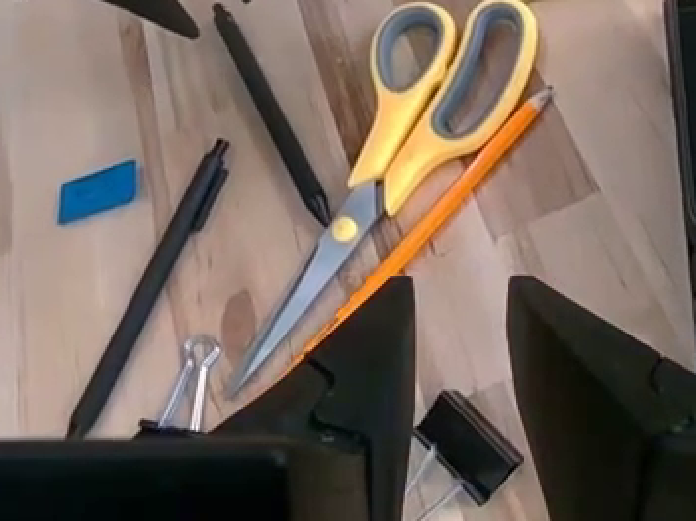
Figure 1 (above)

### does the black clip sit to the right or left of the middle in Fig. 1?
right

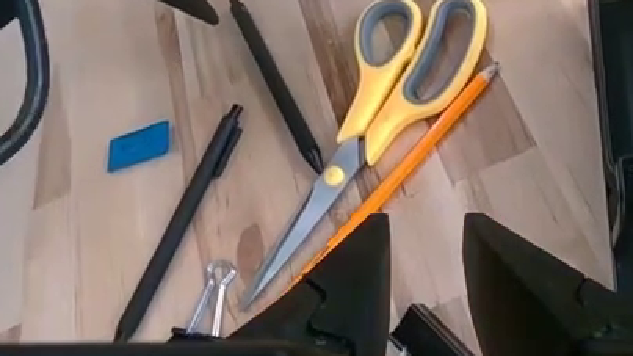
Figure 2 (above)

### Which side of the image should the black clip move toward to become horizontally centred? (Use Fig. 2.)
left

